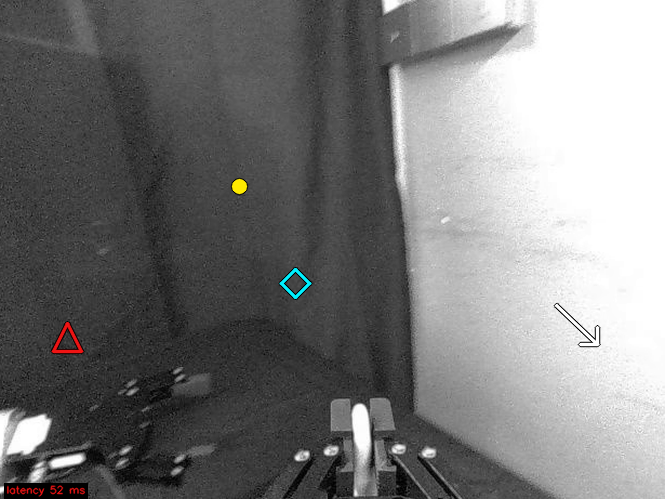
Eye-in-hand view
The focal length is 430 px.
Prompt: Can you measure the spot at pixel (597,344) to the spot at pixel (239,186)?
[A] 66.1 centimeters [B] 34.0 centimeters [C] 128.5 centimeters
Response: A

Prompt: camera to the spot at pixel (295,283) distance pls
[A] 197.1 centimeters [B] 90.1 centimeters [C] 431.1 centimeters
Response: B

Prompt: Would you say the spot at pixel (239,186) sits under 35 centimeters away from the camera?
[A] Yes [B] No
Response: B

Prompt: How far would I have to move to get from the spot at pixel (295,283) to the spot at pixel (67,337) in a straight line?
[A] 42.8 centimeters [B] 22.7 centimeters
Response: A

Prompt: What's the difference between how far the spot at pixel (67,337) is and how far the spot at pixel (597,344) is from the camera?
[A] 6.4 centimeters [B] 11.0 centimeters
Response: B

